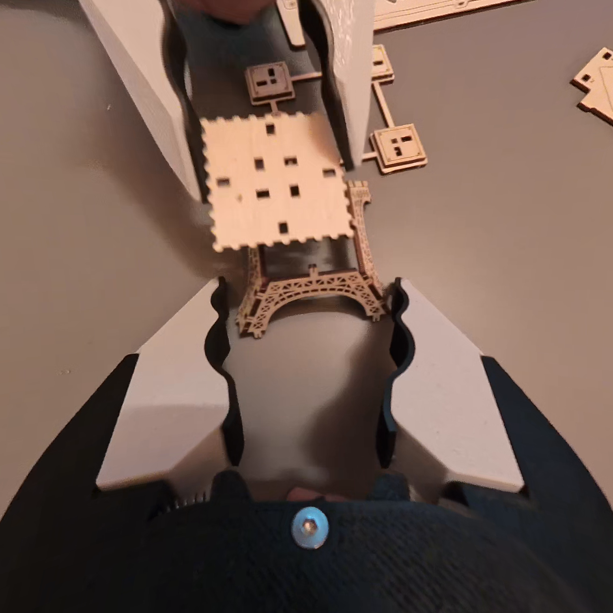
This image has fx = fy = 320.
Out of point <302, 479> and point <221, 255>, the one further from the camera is point <221, 255>.
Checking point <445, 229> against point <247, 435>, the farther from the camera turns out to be point <445, 229>.
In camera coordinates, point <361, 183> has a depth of 6in.
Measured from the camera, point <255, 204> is 4in away.
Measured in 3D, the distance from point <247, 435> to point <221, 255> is 3in.
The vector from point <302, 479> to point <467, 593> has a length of 4in.
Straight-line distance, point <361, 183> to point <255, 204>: 3in.
